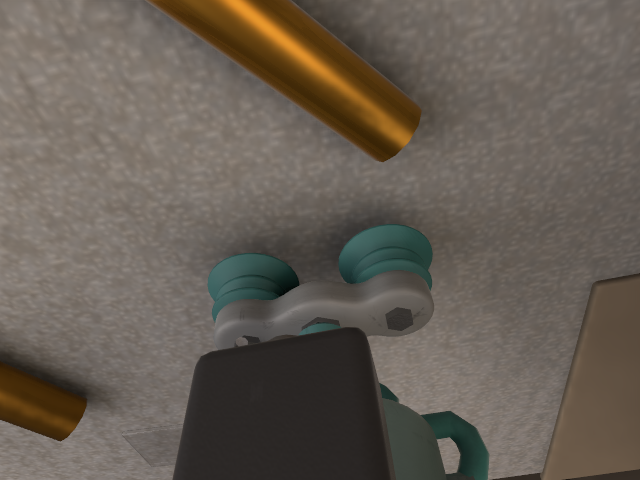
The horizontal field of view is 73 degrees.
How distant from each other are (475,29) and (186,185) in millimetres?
100

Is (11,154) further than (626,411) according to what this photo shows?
No

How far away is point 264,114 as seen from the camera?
5.18 inches

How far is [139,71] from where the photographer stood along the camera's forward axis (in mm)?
122

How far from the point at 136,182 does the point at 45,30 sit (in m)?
0.049

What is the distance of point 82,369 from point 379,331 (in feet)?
0.514

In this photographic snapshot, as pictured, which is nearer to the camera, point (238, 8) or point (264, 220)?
point (238, 8)

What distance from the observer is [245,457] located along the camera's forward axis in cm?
6.2

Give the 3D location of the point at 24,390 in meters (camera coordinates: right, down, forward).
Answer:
(-0.135, 0.069, 0.198)

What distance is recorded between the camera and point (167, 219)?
15.5 centimetres

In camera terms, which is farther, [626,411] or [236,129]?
[626,411]

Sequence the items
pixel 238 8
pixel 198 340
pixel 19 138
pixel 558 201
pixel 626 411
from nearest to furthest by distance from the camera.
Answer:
pixel 238 8 → pixel 19 138 → pixel 558 201 → pixel 198 340 → pixel 626 411

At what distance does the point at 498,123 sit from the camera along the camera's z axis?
137mm

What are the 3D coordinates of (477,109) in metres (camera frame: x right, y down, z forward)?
(0.049, -0.040, 0.134)

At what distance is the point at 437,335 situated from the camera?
0.678ft

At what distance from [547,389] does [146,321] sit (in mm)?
216

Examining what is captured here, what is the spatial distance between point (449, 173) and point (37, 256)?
15.4 centimetres

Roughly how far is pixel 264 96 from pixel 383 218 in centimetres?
6.1

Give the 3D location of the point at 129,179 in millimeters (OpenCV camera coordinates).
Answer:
(-63, -20, 144)

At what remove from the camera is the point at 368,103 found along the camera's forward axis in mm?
112

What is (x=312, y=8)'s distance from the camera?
0.372 ft

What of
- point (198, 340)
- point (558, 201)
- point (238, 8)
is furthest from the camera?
point (198, 340)

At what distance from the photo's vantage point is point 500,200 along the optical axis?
15.7 cm
